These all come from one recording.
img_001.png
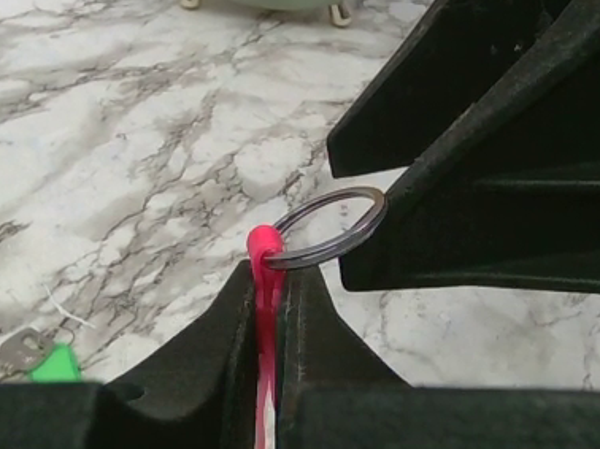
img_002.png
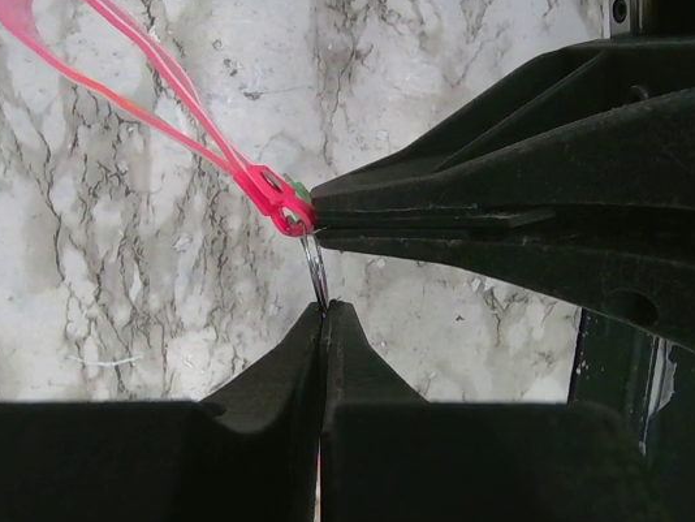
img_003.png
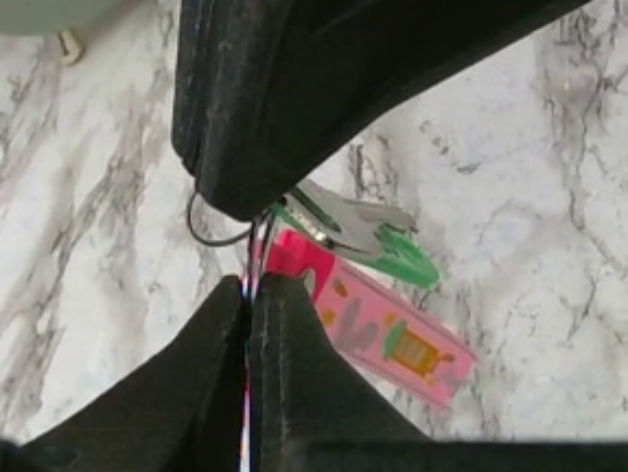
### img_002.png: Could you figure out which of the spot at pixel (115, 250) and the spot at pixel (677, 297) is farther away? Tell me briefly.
The spot at pixel (115, 250) lies farther out.

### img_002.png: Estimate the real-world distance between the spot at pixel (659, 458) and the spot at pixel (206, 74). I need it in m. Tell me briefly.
Looks like 0.415 meters.

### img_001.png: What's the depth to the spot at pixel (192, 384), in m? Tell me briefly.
The camera is 0.077 meters from the spot at pixel (192, 384).

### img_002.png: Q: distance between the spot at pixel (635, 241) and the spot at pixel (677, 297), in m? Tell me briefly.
About 0.012 meters, straight-line.

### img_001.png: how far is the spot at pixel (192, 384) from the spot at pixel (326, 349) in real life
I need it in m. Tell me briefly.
0.022 meters or so.

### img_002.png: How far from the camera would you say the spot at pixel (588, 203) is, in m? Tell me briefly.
Roughly 0.091 meters.

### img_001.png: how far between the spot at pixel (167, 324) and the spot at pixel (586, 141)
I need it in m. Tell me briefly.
Around 0.265 meters.

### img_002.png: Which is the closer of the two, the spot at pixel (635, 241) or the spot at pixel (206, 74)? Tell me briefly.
The spot at pixel (635, 241) sits closer.

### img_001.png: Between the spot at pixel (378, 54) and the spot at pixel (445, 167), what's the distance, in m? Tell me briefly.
Roughly 0.503 meters.

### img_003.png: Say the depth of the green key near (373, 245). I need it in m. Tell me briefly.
That's 0.170 meters.

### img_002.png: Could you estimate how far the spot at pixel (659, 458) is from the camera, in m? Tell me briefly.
It's 0.376 meters away.

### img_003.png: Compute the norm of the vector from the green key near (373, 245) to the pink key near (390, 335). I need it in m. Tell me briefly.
0.022 meters or so.

